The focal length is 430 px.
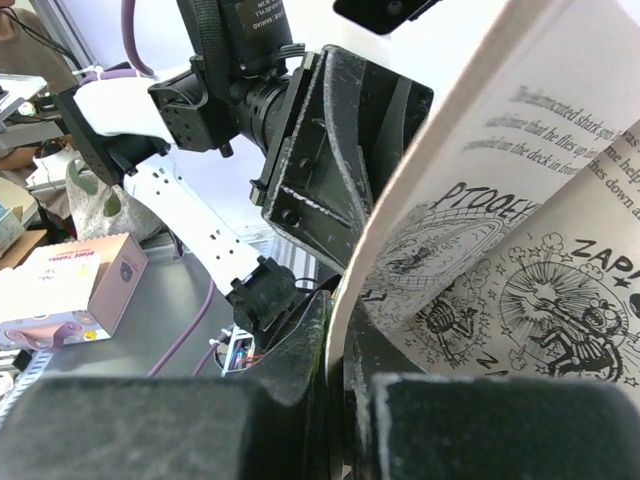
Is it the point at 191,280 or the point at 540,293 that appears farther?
the point at 191,280

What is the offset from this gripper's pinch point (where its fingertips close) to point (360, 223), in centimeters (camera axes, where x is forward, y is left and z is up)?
(5.9, -1.3, 2.8)

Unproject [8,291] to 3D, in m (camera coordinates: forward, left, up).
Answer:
(0.778, 0.547, -0.091)

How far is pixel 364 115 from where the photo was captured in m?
0.228

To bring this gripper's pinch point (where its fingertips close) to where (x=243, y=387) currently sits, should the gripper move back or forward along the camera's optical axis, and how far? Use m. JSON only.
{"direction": "back", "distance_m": 0.116}

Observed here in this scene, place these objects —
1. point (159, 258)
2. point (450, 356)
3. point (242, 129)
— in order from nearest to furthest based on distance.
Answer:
point (450, 356), point (242, 129), point (159, 258)

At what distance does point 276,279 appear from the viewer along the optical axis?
1.889ft

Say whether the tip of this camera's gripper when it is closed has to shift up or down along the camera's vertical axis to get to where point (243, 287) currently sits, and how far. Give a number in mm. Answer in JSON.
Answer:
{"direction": "down", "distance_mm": 40}

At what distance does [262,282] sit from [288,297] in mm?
41

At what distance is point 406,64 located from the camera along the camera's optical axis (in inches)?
27.23

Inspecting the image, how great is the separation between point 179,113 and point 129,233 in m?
0.599

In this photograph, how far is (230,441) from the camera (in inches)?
1.20

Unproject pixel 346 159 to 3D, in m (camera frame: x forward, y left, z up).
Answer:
(0.214, -0.013, 0.040)

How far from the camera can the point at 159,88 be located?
34.4 centimetres

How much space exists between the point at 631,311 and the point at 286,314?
18.26 inches

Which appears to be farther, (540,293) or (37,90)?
(37,90)

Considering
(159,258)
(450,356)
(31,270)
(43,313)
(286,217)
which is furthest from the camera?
(159,258)

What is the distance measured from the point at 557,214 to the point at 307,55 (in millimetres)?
146

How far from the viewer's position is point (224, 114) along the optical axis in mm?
329

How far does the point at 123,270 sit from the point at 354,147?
2.392 ft

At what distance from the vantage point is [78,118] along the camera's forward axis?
496 millimetres

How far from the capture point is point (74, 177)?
3.038ft

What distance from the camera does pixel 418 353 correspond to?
0.670ft

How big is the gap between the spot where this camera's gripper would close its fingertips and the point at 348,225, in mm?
75

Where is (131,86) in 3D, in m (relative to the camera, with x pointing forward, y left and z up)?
(0.410, 0.175, 0.143)

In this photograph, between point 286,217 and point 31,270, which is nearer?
point 286,217

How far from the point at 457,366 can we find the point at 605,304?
2.71 inches
